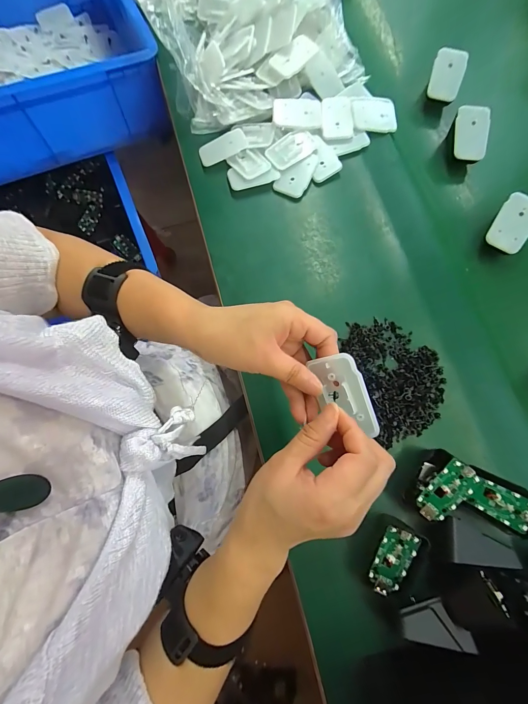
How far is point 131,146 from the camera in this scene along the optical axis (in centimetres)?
114.7

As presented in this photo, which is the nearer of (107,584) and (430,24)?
(107,584)

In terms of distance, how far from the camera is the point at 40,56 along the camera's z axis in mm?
570

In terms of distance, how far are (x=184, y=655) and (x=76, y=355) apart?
237 millimetres

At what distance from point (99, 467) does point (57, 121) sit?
23.41 inches

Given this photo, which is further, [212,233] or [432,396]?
[212,233]

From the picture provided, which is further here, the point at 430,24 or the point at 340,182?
the point at 430,24

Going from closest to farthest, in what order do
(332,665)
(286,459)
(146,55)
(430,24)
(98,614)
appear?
(98,614), (286,459), (332,665), (146,55), (430,24)

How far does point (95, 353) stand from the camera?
7.96 inches

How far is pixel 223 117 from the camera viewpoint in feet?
1.408

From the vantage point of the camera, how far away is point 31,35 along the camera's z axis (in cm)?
58.6

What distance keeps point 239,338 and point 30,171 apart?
0.619 meters

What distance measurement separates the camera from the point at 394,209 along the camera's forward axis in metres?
0.400

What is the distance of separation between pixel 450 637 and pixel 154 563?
259mm

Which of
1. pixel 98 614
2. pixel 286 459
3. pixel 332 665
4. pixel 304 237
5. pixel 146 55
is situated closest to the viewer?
pixel 98 614

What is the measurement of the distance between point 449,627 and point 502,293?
14.41 inches

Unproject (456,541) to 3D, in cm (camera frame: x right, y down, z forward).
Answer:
(17.9, 17.6, 28.4)

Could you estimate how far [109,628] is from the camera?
6.61 inches

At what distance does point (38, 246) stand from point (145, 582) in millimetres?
267

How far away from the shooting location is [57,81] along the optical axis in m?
0.448

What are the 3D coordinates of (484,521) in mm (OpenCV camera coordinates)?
(212, 163, 294)

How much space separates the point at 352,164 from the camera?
41.9 centimetres

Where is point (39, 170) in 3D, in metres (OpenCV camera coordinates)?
(-0.412, -0.333, 0.560)
